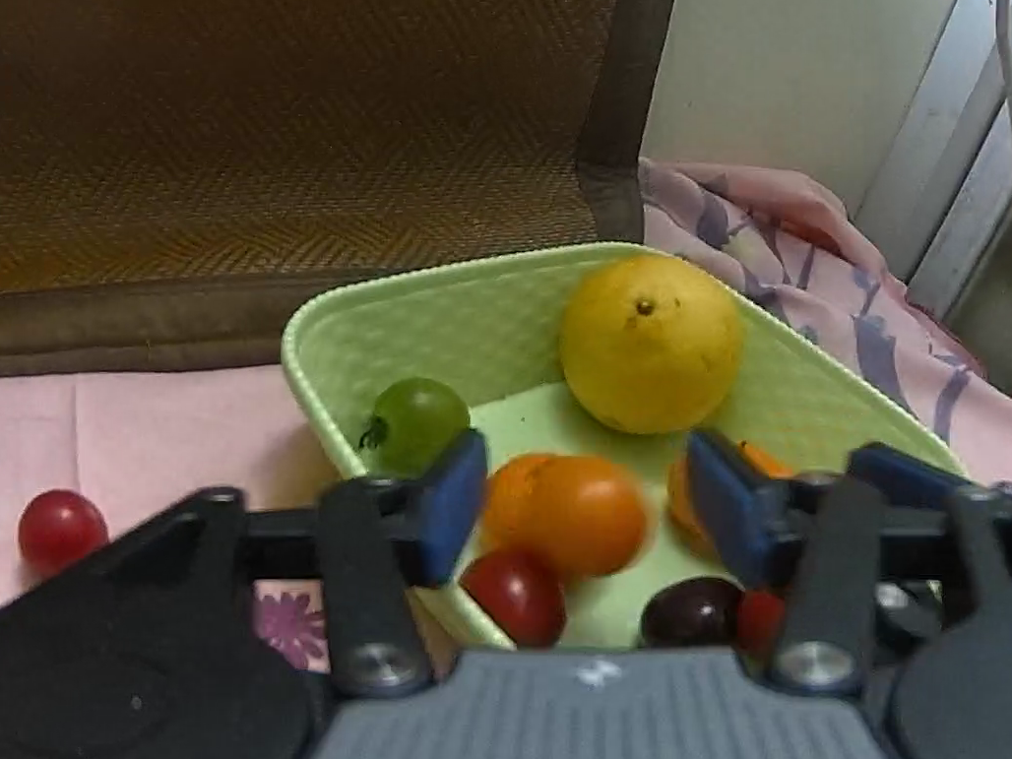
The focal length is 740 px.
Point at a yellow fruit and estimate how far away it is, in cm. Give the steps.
Position in the image: (654, 333)
Edge pixels: (559, 344), (741, 344)
Size in pixels = 741 - 559 = 182 px
Actual size: about 6.3 cm
Distance = focal length * actual size / size in pixels = 740 * 6.3 / 182 = 25.6 cm
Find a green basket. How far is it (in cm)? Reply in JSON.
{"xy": [478, 328], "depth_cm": 25.0}
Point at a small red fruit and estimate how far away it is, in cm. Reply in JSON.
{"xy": [63, 528], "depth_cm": 13.6}
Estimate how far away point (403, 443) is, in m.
0.21
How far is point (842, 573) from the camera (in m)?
0.07
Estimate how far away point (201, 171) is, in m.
0.27
